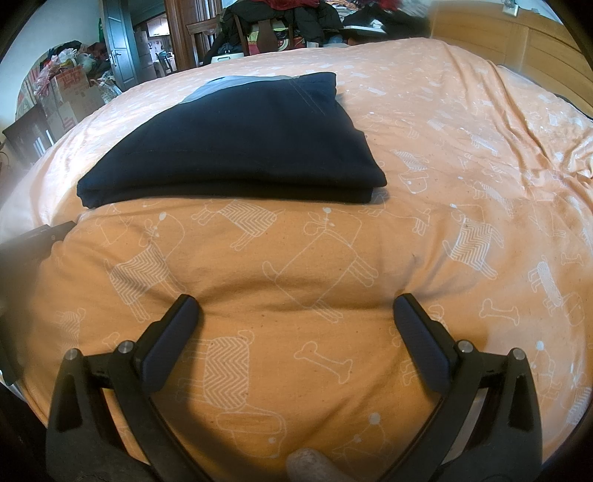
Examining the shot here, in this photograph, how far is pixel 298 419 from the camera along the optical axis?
0.080 meters

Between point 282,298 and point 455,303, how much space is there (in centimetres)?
10.2

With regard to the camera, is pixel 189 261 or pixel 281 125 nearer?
pixel 189 261

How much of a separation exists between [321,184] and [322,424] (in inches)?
5.67

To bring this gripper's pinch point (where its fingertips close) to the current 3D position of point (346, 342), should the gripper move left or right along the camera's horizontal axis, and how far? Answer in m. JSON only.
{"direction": "right", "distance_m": 0.024}

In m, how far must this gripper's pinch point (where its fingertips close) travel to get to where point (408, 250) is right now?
0.077

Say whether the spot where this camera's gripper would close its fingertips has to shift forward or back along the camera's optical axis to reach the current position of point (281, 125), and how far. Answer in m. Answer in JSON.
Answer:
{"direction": "forward", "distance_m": 0.052}

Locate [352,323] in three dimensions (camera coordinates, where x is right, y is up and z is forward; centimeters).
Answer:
(2.9, -4.2, 10.7)

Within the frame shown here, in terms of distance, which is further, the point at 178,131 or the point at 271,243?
the point at 178,131

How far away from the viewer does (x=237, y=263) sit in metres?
0.126

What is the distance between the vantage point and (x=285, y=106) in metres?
0.198

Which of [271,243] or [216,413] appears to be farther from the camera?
[271,243]

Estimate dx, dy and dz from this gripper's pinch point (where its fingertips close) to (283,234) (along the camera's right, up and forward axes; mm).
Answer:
(-7, 40, 8)

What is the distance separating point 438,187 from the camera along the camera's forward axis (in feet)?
0.549

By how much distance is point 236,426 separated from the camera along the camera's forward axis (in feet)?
0.260

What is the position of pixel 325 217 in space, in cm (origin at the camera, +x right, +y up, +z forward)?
(2.0, 1.4, 14.4)

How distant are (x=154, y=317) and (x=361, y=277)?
0.120 meters

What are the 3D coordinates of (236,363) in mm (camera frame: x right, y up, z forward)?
(-27, -59, 96)

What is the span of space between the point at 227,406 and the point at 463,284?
0.487 feet

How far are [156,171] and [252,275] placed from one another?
129 mm

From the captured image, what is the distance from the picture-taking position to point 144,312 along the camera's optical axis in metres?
0.111

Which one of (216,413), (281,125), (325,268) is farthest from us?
(281,125)

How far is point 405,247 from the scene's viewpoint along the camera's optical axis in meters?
0.131

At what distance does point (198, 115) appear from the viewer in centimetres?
19.6

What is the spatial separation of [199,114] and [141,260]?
0.160 meters

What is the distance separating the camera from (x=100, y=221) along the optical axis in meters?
0.155

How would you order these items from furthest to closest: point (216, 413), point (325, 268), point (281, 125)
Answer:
point (281, 125), point (325, 268), point (216, 413)
